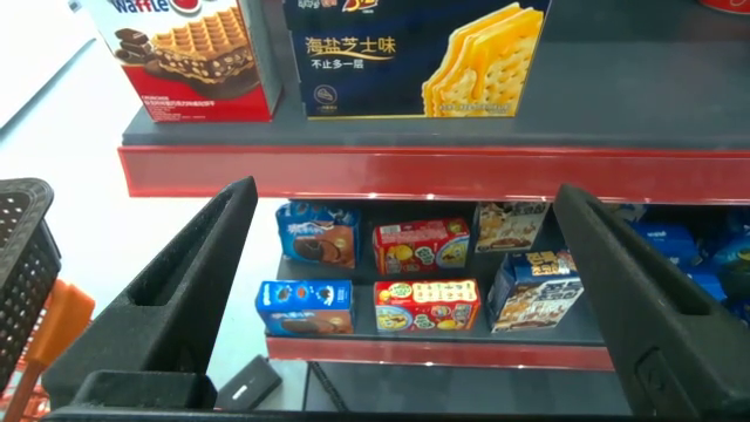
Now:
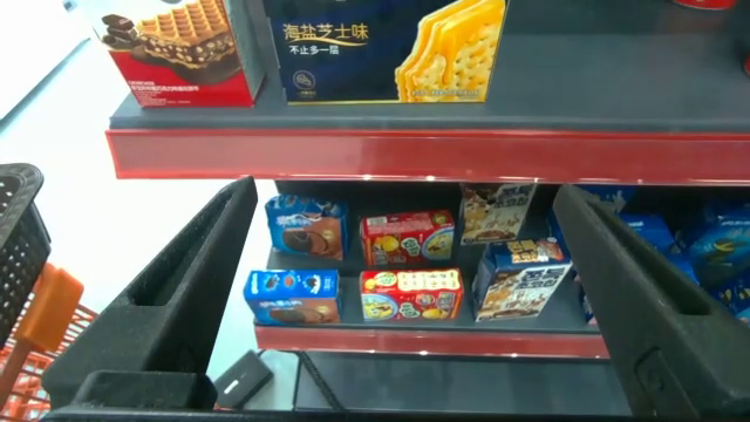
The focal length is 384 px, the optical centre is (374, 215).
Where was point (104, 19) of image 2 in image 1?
[118, 33]
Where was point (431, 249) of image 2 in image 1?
[446, 257]
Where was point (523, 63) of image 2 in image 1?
[552, 74]
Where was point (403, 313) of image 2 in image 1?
[418, 324]
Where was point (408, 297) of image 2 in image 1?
[423, 308]
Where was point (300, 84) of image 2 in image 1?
[321, 99]
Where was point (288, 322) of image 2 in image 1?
[301, 333]
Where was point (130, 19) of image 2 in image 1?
[145, 33]
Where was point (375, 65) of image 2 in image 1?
[401, 79]
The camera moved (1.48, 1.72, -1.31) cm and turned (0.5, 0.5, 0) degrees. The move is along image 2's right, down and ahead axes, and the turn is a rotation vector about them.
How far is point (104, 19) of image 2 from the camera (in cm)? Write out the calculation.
Same point in image 1: (118, 33)
Lens distortion: small
With the camera's turn undone = (118, 33) rotated by (-0.5, -0.5, 0) degrees = (114, 36)
Disparity in y = 36 − 19 = 17 px
Pixels from centre = 36 − 215 = -179 px
Depth = (focal length × move down − pixels from centre × move ahead) ÷ disparity = (384 × 1.72 − (-179) × (-1.31)) ÷ 17 = (660.48 − 234.49) ÷ 17 = 425.99 ÷ 17 = 25.1 cm
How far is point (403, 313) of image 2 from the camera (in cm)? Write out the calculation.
Same point in image 1: (418, 324)
Lens distortion: small
With the camera's turn undone = (418, 324) rotated by (-0.5, -0.5, 0) degrees = (415, 328)
Disparity in y = 328 − 313 = 15 px
Pixels from centre = 328 − 215 = 113 px
Depth = (focal length × move down − pixels from centre × move ahead) ÷ disparity = (384 × 1.72 − 113 × (-1.31)) ÷ 15 = (660.48 − (-148.03)) ÷ 15 = 808.51 ÷ 15 = 53.9 cm
